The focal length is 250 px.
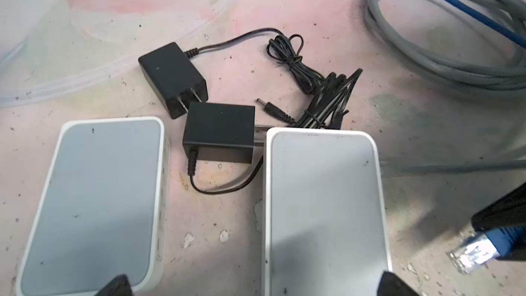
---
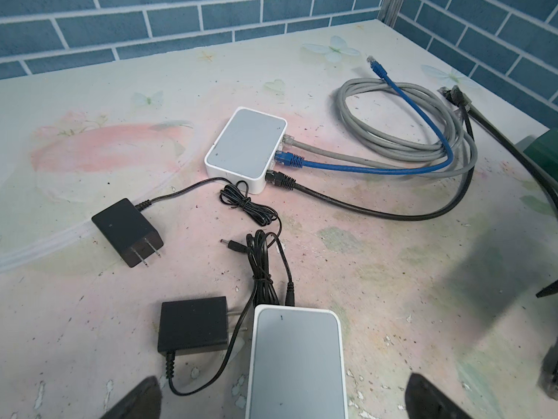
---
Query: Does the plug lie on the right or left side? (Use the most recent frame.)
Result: left
